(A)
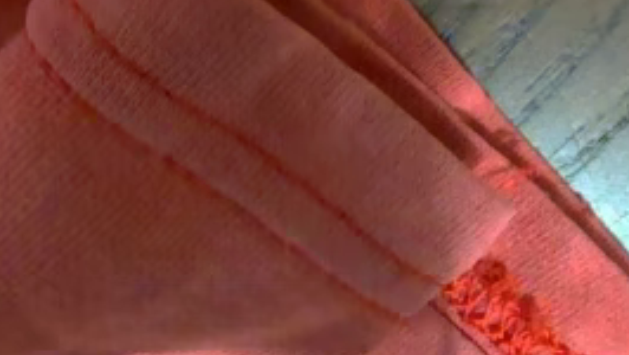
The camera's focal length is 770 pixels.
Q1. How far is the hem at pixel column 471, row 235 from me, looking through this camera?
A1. About 0.090 meters.

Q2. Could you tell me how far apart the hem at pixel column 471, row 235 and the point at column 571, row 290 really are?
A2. About 0.021 meters.

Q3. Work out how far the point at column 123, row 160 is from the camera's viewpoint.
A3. About 0.080 meters.

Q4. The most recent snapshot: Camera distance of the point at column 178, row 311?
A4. About 0.090 meters.

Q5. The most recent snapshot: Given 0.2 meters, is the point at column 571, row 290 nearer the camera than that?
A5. Yes.

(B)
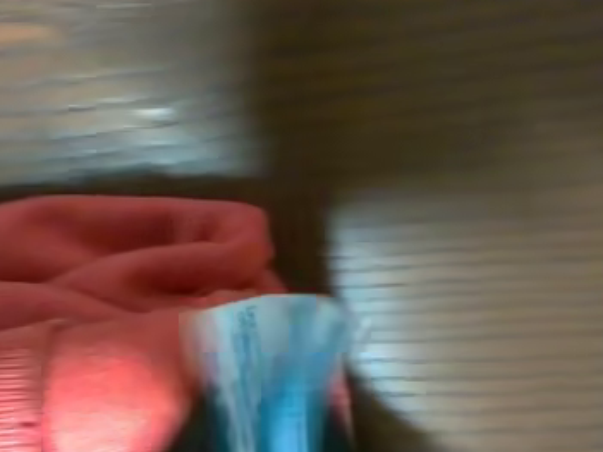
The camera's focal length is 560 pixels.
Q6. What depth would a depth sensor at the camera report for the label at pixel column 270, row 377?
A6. About 0.086 meters.

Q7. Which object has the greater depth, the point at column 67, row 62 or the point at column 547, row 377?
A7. The point at column 547, row 377.

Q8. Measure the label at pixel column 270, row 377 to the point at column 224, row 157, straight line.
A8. About 0.053 meters.

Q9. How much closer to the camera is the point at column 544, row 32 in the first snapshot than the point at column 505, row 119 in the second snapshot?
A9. 0.028 meters.

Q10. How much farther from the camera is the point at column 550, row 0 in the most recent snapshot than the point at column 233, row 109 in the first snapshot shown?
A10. 0.032 meters.

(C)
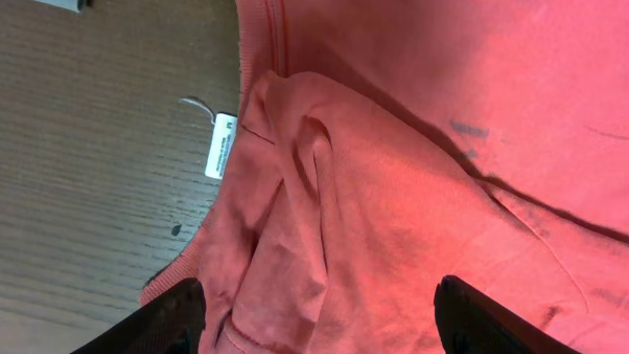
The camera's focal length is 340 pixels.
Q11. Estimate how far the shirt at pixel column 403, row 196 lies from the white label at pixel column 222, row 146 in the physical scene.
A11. About 0.093 meters.

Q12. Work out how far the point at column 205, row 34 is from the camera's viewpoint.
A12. About 0.158 meters.

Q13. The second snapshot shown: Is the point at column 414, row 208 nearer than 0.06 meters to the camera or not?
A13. No.

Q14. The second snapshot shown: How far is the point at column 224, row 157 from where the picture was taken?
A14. About 0.121 meters.

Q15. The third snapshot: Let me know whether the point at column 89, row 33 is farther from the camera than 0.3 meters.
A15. No.

